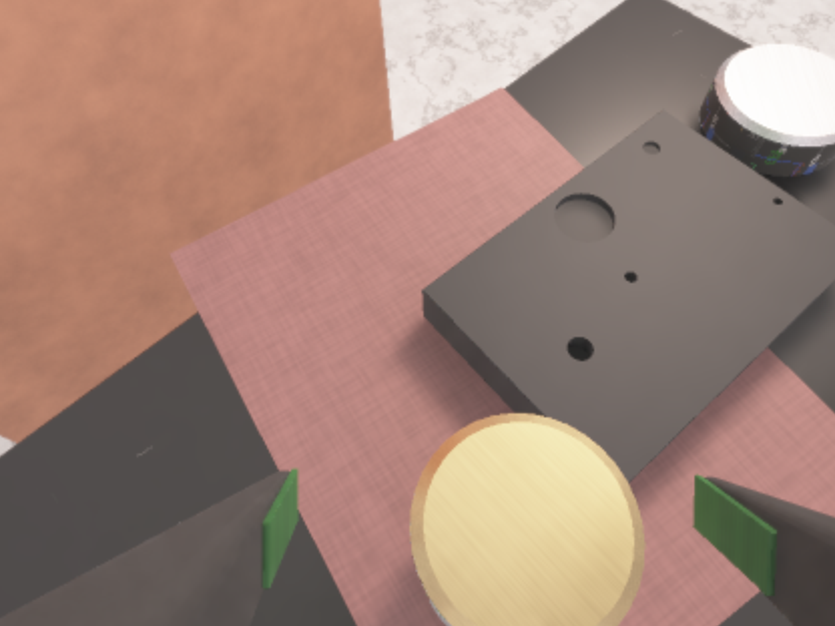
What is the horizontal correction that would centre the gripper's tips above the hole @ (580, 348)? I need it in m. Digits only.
0.104
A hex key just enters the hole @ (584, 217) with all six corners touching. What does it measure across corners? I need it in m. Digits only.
0.033
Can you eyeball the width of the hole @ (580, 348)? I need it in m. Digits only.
0.013
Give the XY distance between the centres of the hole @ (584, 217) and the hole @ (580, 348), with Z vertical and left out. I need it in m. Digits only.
0.078
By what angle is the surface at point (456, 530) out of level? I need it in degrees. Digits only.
0
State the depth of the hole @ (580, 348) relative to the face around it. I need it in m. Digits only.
0.012
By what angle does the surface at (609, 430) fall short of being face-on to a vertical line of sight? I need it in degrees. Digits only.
0
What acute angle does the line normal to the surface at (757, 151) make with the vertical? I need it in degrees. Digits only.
90
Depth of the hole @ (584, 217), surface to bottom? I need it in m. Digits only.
0.006
